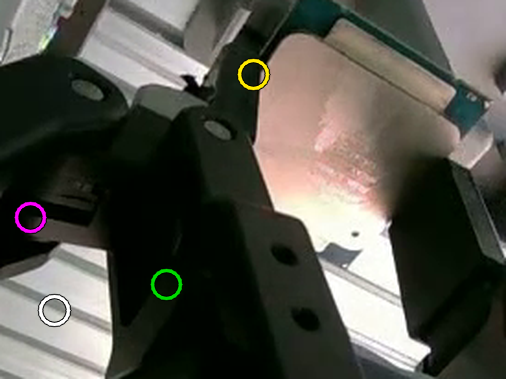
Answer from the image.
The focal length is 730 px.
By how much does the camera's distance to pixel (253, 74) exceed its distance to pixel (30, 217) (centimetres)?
about 3.1 centimetres
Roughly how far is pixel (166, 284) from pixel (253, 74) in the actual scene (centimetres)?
about 5.5 centimetres
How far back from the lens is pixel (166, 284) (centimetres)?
about 9.6 centimetres
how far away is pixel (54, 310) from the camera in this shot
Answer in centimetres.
about 47.0 centimetres
